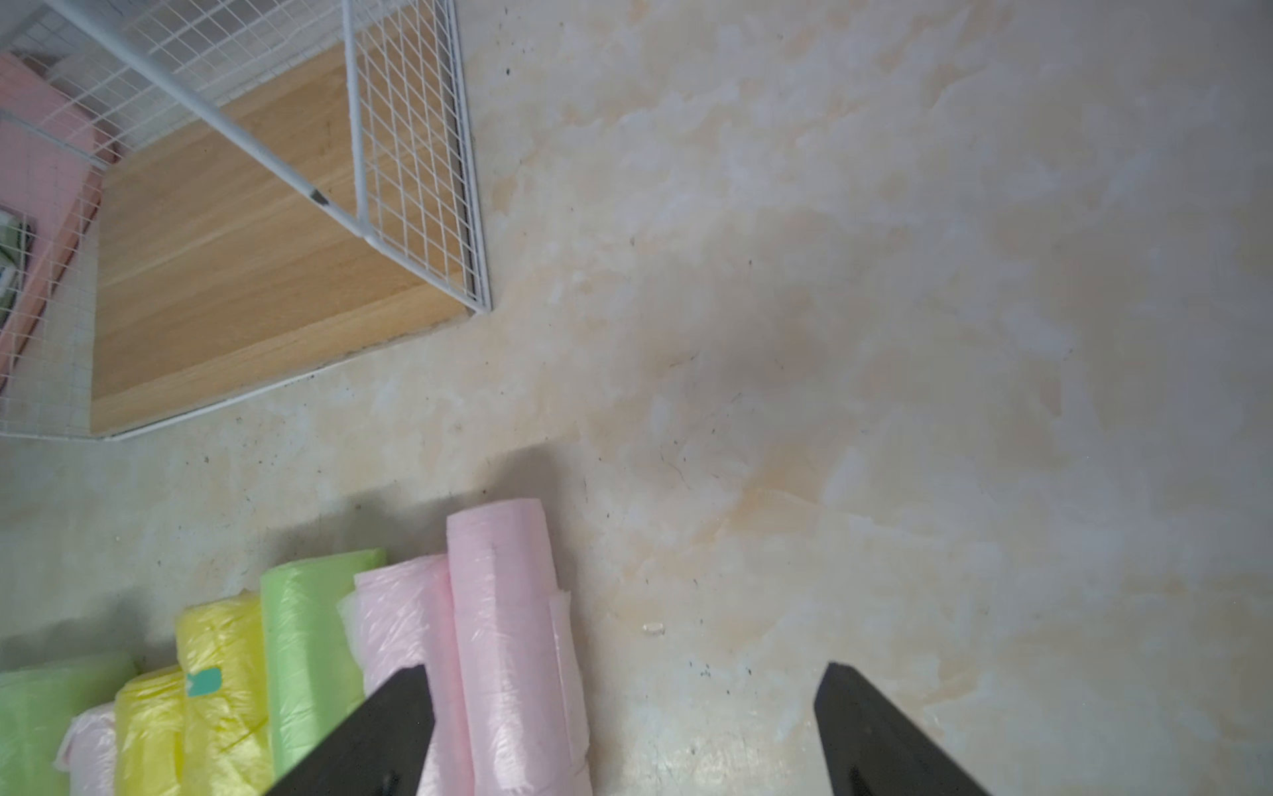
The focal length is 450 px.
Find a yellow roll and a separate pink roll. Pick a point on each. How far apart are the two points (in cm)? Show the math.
Yellow roll: at (219, 628), depth ≈ 20.7 cm
Separate pink roll: at (524, 686), depth ≈ 17.6 cm
Difference across the image ≈ 15.0 cm
Depth difference = 20.7 - 17.6 = 3.1 cm
Total distance = √(difference across the image² + depth difference²) = √(15.0² + 3.1²) = 15.3 cm
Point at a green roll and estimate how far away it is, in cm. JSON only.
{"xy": [311, 670], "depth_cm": 19.3}
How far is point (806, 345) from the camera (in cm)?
19.2
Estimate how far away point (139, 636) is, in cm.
28.5
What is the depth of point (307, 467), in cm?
26.0
